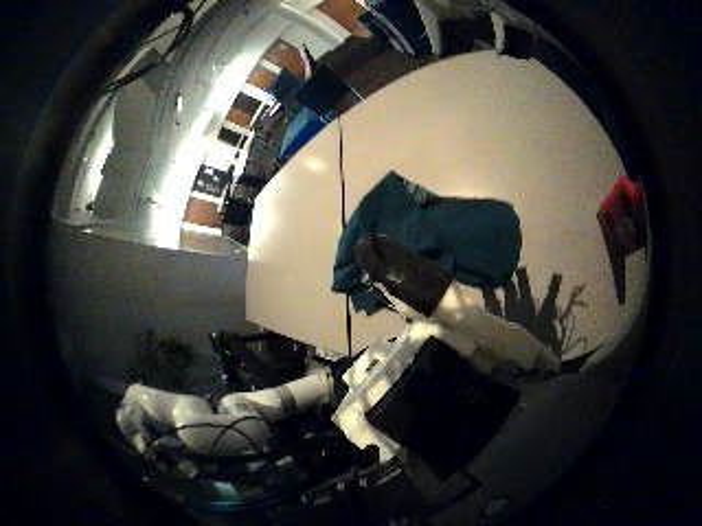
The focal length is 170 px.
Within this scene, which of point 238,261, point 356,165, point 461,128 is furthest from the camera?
point 238,261

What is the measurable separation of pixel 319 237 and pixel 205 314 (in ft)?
6.418

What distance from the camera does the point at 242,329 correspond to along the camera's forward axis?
1.814 m

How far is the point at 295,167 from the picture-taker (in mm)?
714

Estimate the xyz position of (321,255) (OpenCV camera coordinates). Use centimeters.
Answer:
(-7.9, -1.2, 47.7)

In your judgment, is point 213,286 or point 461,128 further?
point 213,286

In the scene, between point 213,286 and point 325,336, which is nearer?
point 325,336

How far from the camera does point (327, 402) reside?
16.48 inches

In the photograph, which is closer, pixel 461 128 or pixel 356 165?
pixel 461 128

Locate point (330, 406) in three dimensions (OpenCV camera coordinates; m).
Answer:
(-0.059, 0.469, 0.414)

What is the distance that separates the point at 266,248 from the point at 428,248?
30.07 inches

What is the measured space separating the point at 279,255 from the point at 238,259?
5.029ft

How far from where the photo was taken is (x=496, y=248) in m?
0.185

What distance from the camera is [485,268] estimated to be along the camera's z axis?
19.7 cm

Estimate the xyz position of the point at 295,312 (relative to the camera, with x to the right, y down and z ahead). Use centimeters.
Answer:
(-18.1, 17.9, 53.1)

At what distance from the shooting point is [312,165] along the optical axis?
60.2cm

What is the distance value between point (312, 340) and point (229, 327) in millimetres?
1936

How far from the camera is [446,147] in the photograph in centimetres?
27.7

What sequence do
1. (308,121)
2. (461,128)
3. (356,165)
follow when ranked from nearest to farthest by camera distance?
(461,128), (356,165), (308,121)

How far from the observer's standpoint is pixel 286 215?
2.237 feet

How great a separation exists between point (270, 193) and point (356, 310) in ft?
2.871

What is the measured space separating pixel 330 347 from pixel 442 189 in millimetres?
450

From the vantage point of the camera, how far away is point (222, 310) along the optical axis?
1630mm
